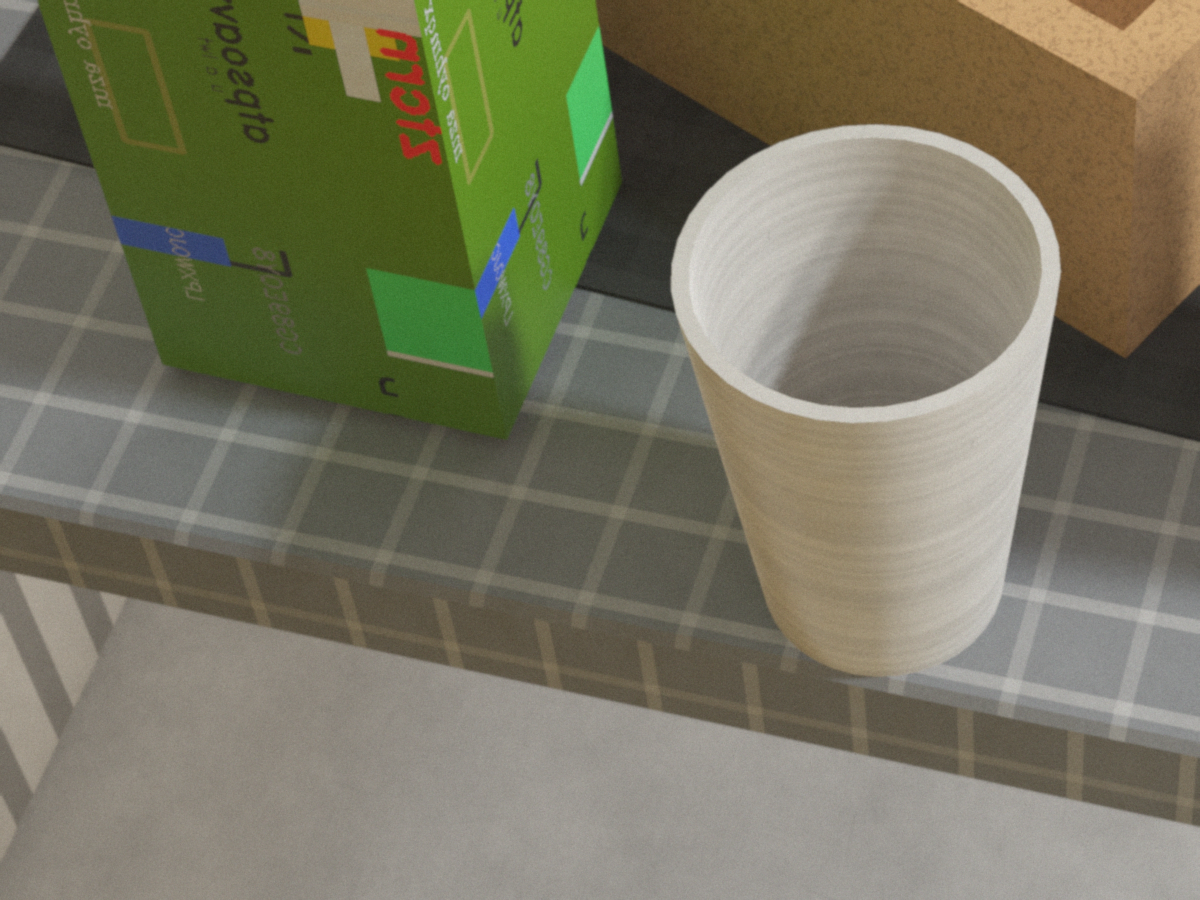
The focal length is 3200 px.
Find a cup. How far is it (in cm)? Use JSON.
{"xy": [866, 322], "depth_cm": 58.9}
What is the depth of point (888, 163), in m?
0.56
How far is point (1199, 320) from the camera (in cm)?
63.9
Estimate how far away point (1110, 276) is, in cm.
62.0
